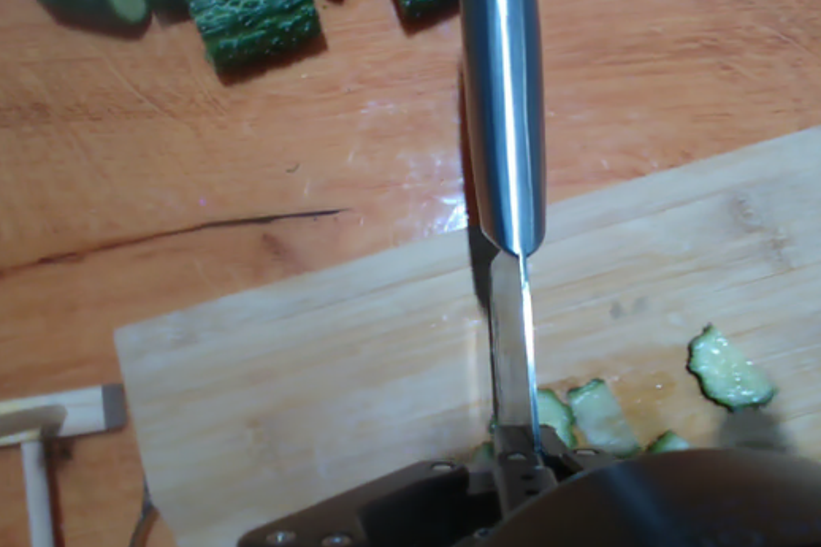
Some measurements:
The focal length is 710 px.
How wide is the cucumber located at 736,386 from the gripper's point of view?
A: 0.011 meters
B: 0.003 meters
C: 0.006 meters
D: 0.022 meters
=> D: 0.022 meters
